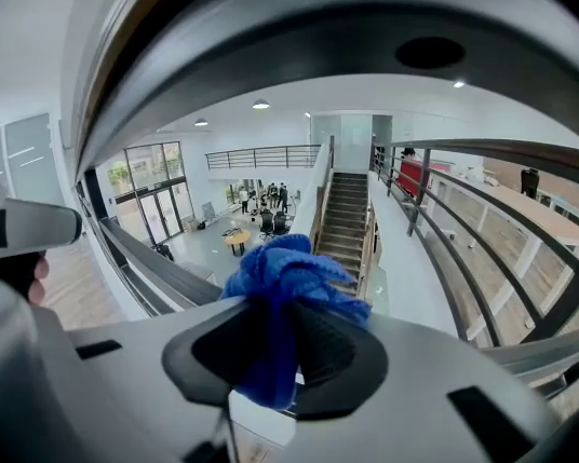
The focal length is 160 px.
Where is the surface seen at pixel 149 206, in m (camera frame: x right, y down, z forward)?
(-6.203, -1.005, 5.718)

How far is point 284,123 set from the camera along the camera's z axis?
18.945 feet

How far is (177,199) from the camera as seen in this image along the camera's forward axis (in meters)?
6.976

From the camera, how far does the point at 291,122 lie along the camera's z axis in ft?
18.633

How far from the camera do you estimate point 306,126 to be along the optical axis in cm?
588.2

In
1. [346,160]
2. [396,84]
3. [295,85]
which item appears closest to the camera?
[396,84]

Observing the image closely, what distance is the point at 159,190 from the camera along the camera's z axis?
600.3 cm

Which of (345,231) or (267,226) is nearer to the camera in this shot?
(345,231)

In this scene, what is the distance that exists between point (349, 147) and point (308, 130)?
2.036m

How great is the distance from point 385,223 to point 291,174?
4.952 metres

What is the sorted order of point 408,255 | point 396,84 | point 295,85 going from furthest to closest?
point 295,85 → point 396,84 → point 408,255

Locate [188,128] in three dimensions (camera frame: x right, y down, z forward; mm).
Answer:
(-4726, -4824, 5971)

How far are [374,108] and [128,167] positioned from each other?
9.589 m

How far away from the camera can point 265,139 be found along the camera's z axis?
6.384 metres

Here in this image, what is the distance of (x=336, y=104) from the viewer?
4.676 meters

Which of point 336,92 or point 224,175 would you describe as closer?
point 336,92

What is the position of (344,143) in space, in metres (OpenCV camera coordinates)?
(2.572, -4.003, 6.730)

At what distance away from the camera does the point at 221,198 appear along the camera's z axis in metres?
9.502

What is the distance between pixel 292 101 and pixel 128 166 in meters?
7.092

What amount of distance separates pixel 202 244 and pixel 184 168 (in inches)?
157.36

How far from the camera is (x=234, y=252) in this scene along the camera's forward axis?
239.23 inches

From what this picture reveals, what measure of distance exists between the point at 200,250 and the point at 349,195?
618.9cm
